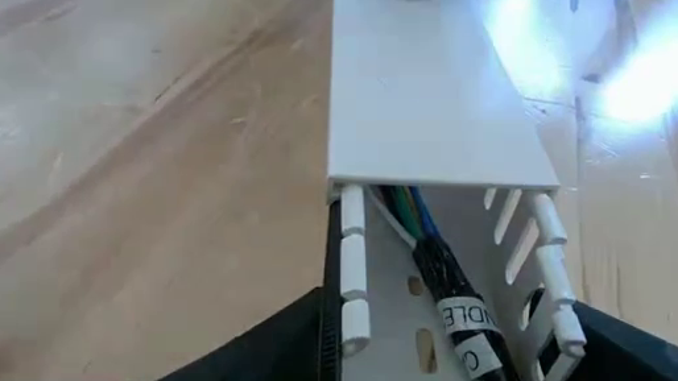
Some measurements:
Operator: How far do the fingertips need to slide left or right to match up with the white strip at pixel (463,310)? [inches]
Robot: right: 0.5
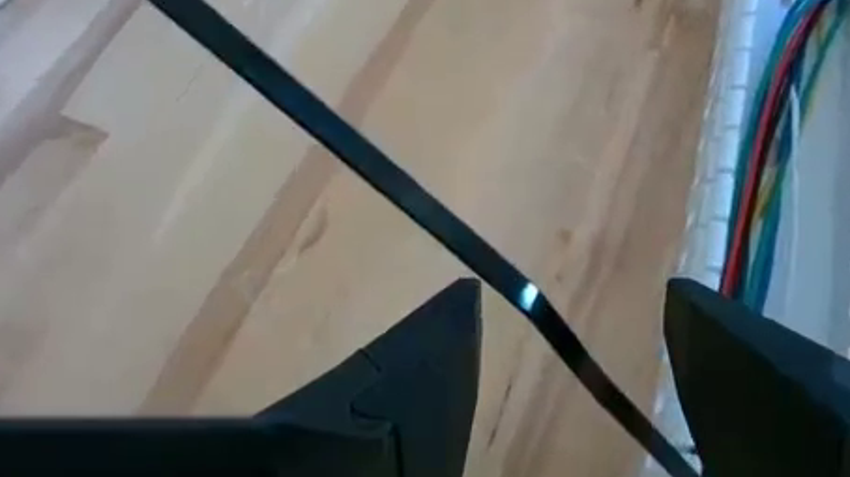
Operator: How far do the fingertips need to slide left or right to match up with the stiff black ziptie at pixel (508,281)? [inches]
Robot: left: 0.4
